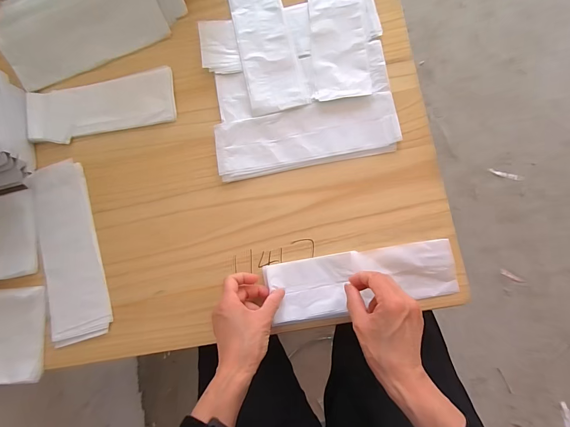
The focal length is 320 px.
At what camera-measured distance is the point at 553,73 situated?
2.870ft

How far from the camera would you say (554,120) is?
86.9 cm

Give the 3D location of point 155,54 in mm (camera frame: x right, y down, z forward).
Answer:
(-203, -248, 495)

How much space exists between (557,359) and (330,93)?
0.91 meters

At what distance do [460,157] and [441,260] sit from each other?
599 millimetres

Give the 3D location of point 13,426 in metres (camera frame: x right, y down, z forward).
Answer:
(-0.501, 0.393, 0.585)

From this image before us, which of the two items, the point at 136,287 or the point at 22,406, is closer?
the point at 136,287

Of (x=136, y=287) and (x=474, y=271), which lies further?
(x=474, y=271)

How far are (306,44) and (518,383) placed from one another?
964 mm

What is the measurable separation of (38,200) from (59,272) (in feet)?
0.38

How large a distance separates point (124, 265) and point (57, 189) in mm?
155

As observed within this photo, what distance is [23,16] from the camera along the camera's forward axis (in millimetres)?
460

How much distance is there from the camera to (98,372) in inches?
29.80

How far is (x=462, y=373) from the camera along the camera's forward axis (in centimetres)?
80.9

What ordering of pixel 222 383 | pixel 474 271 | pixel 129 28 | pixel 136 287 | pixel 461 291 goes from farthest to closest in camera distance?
pixel 474 271 > pixel 129 28 > pixel 136 287 > pixel 461 291 > pixel 222 383

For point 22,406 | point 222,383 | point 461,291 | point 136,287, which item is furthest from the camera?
point 22,406

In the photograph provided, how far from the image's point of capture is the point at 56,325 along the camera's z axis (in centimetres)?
45.4

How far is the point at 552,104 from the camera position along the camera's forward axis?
87.4cm

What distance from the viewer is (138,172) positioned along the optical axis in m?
0.48

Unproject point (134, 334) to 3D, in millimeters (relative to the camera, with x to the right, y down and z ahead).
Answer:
(-216, 173, 454)

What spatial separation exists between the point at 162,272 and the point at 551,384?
990mm

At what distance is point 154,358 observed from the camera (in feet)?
2.99

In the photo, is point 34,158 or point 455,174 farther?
point 455,174
